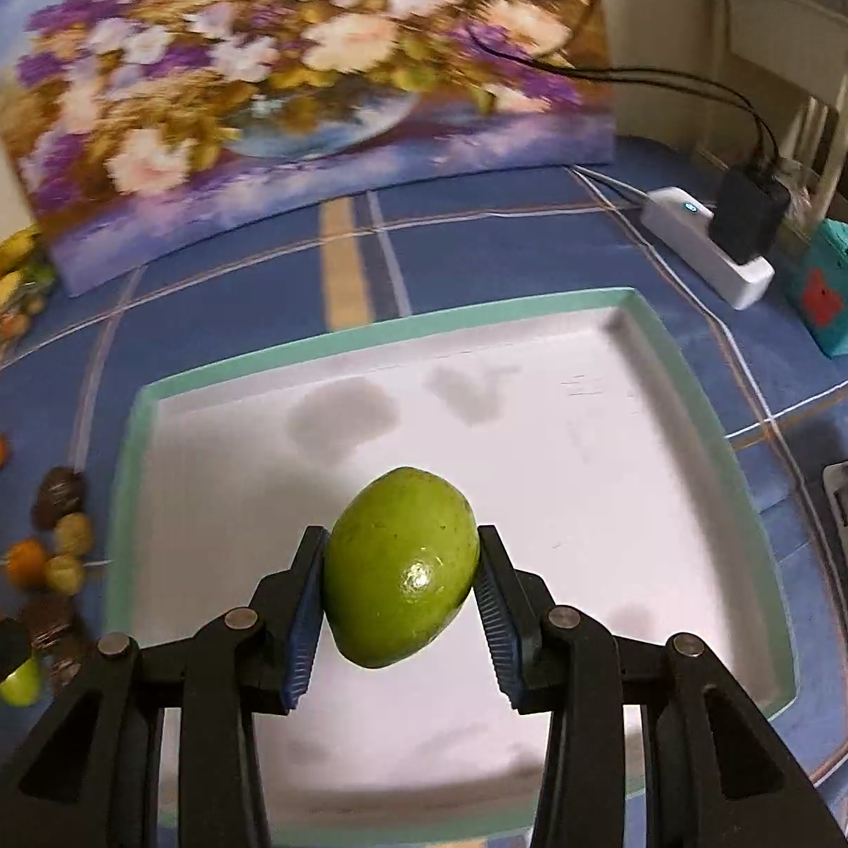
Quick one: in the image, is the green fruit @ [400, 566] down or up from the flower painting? Down
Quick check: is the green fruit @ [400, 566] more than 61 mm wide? No
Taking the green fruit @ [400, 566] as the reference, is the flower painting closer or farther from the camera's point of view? Farther
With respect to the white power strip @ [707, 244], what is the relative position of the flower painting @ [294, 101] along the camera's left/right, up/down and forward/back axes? Left 309 mm, up 137 mm and forward 43 mm
